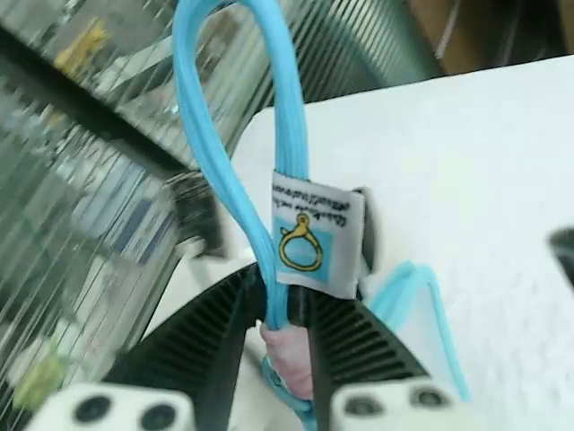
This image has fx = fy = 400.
Work out how much farther the surface at (350, 66) lies from the camera than the surface at (488, 166) does. Answer in m.
Answer: 0.750 metres.
how far between the surface at (488, 166) and the surface at (350, 66)
Answer in m.
Answer: 0.855 metres.
does the surface at (548, 331) sit closer to the lens than the surface at (242, 120) does
True or false?
Answer: True.
What distance separates the surface at (426, 169) from the camera? Answer in m.
Answer: 0.585 metres.
If I'm looking through this camera, how far away is the surface at (504, 141)? Answer in m.
Answer: 0.531 metres.
In the actual world, the surface at (504, 141) is how far from the surface at (426, 169)? Answer in m.
Answer: 0.104 metres.
